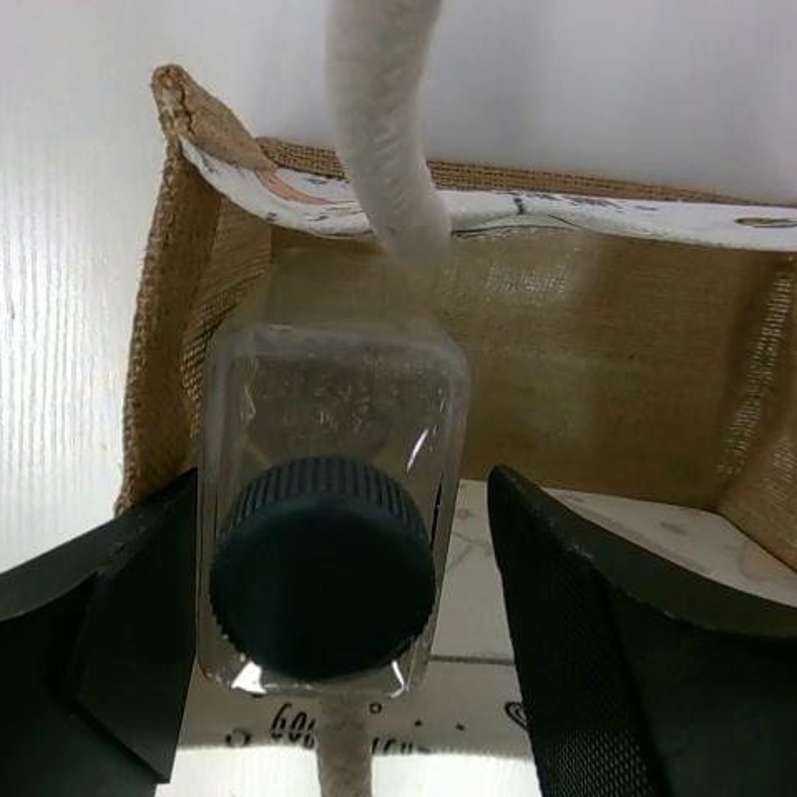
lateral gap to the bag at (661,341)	Right by 13 cm.
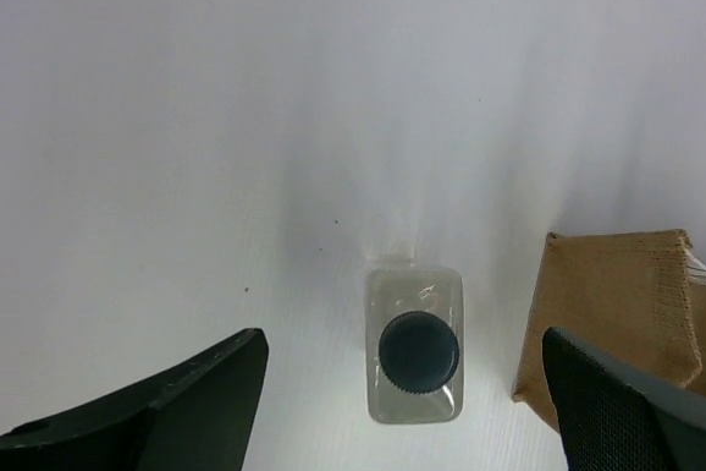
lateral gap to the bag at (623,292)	Right by 13 cm.
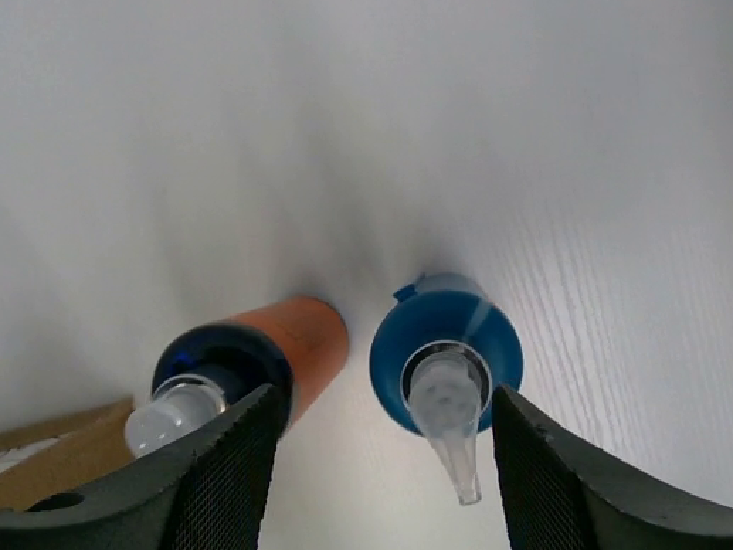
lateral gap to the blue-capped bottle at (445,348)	Right by 2 cm.
